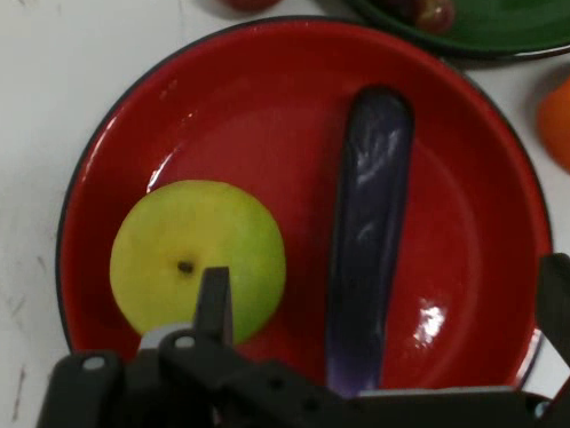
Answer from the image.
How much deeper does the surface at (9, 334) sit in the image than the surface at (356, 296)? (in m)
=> My estimate is 0.050 m.
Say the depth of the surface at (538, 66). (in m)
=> I'd estimate 0.374 m.
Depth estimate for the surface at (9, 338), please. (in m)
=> The surface at (9, 338) sits about 0.377 m away.
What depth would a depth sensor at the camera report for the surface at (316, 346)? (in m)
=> It's roughly 0.359 m from the lens.
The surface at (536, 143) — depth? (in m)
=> Approximately 0.368 m.
